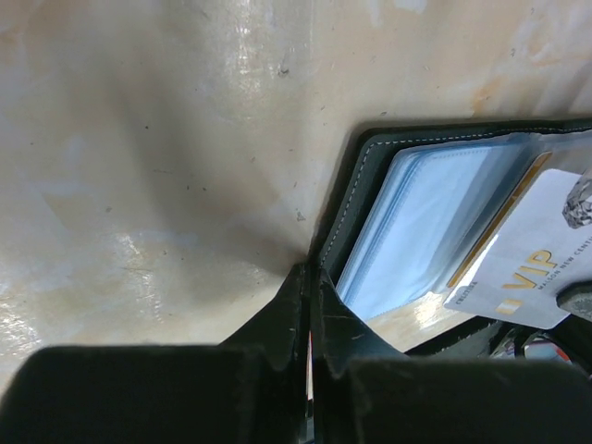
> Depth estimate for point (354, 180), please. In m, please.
0.121 m
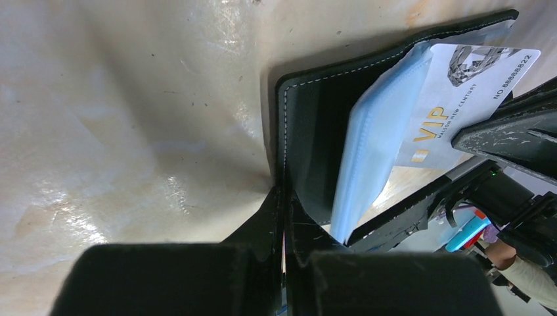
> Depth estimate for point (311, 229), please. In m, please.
0.090 m
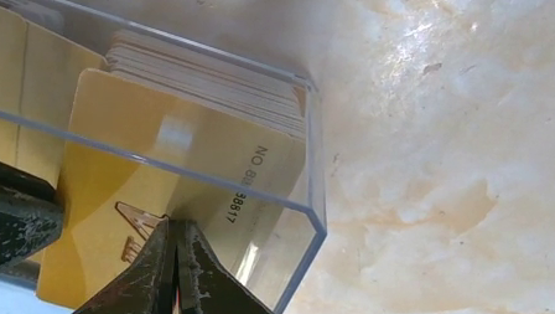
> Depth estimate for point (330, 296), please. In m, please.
0.204 m
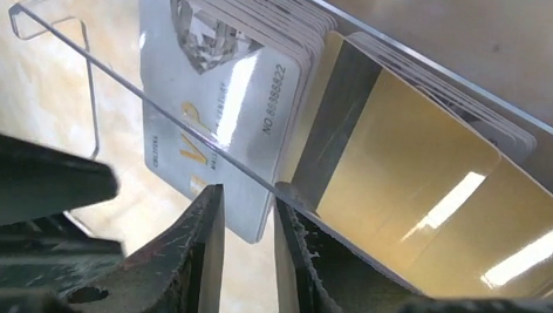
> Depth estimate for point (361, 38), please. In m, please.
0.136 m
